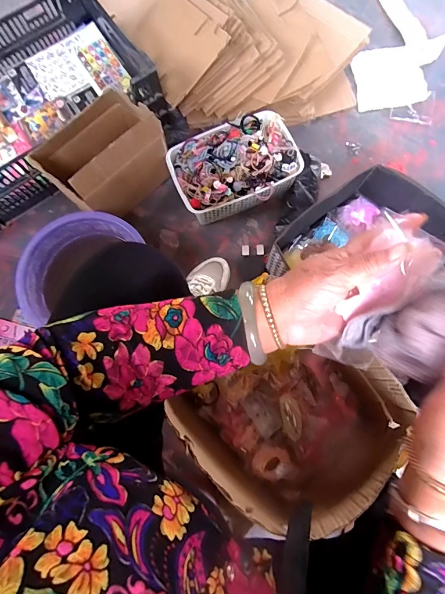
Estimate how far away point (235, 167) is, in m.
0.75
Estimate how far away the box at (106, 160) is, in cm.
77.2
